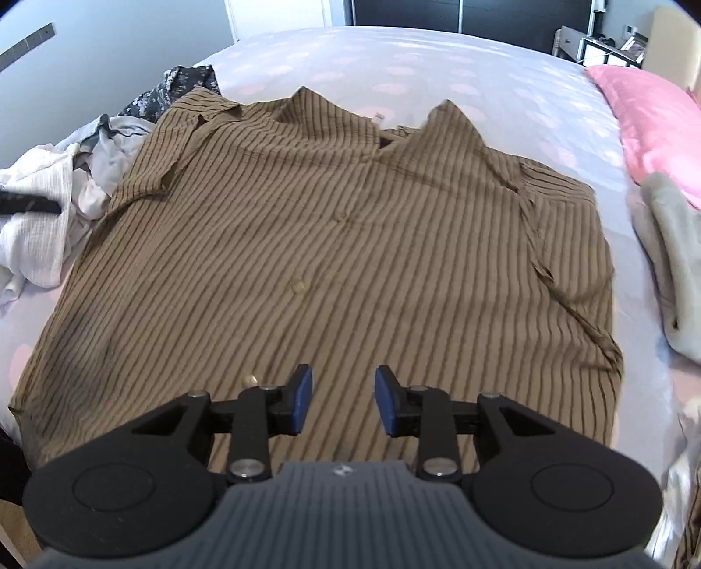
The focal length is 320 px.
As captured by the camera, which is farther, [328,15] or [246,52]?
[328,15]

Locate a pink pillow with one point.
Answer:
(657, 118)

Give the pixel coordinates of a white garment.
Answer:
[31,228]

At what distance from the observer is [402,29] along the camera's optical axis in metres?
1.02

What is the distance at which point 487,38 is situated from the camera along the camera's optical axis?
5.000ft

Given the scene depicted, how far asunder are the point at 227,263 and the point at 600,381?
0.38m

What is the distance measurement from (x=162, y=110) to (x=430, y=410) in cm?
62.4

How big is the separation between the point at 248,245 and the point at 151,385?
0.17 m

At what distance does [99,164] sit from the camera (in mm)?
372

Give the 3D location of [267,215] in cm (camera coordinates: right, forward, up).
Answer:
(-8.2, 34.3, 7.7)

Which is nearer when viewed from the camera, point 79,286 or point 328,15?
point 79,286

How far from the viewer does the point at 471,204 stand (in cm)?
33.6

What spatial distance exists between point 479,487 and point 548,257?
0.31 m

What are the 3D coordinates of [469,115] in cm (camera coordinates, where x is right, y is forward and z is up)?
(23.3, 50.2, 31.2)

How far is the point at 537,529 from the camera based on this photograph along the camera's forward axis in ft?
0.11

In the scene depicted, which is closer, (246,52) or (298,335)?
(298,335)

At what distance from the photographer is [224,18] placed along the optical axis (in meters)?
1.60

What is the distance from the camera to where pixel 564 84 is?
2.193 ft

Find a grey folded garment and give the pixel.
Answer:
(675, 272)

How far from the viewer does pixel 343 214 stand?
1.106 feet
